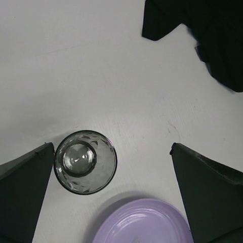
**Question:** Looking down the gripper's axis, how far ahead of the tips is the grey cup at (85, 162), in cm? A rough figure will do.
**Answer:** Still 8 centimetres.

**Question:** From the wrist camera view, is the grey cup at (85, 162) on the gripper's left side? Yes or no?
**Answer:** Yes

